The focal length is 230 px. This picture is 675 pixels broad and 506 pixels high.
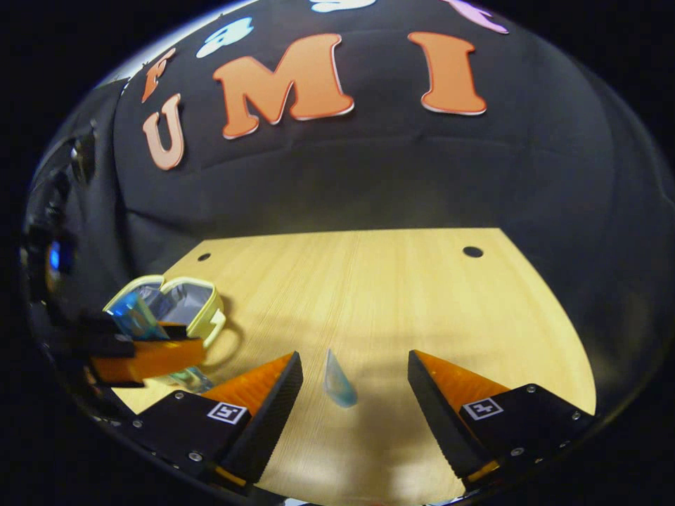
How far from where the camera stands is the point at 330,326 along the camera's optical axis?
0.372 meters

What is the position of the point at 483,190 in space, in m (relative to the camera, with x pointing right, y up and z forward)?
(0.401, 0.200, 0.507)

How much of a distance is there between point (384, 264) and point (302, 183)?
0.338m

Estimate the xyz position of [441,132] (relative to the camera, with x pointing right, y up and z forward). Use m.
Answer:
(0.246, 0.335, 0.430)

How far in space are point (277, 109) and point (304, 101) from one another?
0.075 metres

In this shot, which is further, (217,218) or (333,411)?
(217,218)

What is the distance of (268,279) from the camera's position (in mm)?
531

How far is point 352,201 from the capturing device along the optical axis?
24.28 inches

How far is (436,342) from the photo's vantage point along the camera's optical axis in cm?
30.0

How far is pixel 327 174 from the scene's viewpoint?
22.44 inches

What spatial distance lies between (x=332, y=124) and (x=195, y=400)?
59.2cm

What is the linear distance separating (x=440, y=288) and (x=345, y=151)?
42.8 centimetres

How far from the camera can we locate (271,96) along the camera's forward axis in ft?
1.370

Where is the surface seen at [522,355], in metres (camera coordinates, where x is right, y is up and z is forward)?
(0.289, -0.181, 0.227)

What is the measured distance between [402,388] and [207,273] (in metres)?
0.627

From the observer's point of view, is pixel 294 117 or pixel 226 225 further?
pixel 226 225

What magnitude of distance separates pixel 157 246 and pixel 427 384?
1.127 metres

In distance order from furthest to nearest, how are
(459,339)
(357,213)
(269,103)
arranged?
(357,213) → (269,103) → (459,339)

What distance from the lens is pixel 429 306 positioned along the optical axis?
0.371 m

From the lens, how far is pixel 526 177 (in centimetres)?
43.1

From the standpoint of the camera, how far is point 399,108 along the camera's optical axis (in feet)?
1.342

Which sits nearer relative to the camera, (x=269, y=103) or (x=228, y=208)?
(x=269, y=103)

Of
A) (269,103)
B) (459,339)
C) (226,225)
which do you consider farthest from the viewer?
(226,225)
